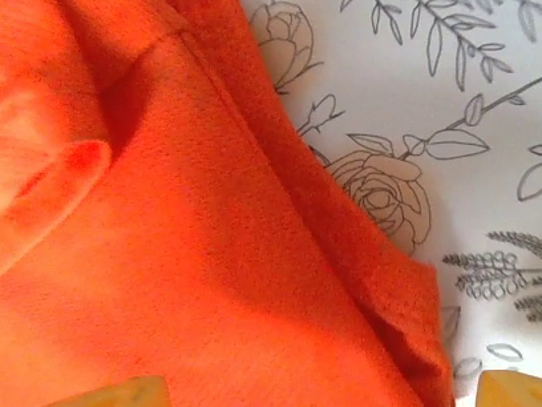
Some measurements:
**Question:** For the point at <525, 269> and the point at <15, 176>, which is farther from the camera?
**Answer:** The point at <15, 176>.

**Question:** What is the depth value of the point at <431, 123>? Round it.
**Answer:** 0.10 m.

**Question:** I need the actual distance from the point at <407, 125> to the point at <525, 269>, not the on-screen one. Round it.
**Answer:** 0.04 m.

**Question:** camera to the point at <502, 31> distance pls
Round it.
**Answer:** 0.09 m.

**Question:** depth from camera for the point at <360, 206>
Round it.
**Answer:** 0.11 m.

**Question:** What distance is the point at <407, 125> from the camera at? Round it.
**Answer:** 0.10 m.

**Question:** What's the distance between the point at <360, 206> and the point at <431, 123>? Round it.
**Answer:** 0.02 m.

